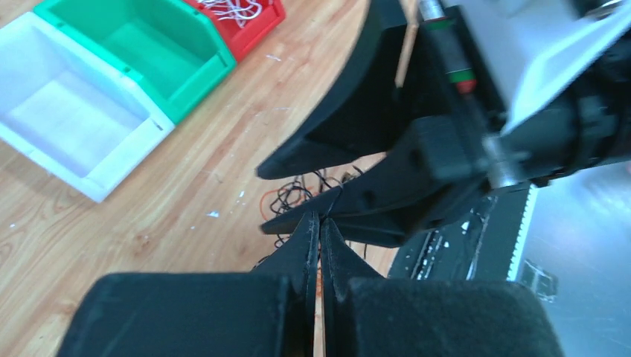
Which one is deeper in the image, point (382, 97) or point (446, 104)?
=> point (382, 97)
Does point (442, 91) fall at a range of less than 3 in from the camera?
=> no
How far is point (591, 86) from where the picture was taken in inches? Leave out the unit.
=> 4.8
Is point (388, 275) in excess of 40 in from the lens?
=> no
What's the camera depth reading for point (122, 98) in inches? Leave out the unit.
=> 15.1
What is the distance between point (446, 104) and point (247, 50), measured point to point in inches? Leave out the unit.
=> 15.9
